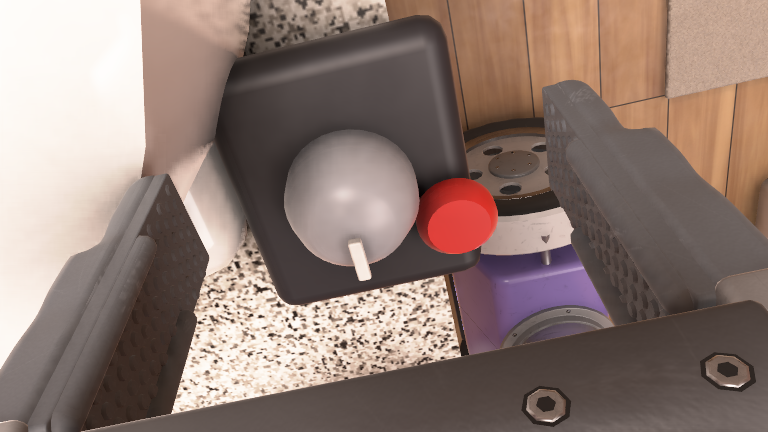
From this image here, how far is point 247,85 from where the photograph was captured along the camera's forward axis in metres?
0.224

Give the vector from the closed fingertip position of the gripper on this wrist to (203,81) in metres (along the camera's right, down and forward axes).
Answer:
(-0.051, -0.032, 0.032)

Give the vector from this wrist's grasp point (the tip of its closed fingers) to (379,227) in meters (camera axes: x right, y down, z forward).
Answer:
(0.003, 0.014, 0.070)

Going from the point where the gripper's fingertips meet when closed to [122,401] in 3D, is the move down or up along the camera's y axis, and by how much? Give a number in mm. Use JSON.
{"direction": "down", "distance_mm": 43}

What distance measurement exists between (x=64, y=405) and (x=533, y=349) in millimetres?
70

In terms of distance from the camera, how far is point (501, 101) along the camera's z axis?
45.16 inches

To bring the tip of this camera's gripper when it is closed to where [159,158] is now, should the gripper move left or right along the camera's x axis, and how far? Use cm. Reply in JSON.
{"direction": "left", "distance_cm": 5.5}

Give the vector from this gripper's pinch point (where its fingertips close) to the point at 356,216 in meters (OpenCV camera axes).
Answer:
(-0.005, 0.010, 0.066)

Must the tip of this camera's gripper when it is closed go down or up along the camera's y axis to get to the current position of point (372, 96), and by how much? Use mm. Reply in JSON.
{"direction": "up", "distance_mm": 36}

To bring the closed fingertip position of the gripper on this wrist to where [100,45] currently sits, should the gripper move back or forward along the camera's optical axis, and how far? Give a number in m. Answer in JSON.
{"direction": "back", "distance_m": 0.027}

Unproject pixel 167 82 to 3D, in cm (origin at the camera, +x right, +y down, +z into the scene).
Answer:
(-5.5, -3.4, 15.2)

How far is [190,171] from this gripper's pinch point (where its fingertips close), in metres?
0.085

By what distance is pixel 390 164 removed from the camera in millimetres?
226

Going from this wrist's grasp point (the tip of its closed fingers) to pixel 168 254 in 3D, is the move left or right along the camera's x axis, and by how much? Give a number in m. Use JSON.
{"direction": "left", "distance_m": 0.044}

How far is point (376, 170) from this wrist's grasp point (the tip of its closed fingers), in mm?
67

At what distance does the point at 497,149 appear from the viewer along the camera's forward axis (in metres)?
1.128

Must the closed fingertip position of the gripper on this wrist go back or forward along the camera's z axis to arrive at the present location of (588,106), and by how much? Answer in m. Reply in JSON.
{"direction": "back", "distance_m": 0.026}

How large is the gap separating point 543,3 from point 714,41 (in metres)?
0.328

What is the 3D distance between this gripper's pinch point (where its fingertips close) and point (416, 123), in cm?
8.8

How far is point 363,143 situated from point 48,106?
0.118 meters
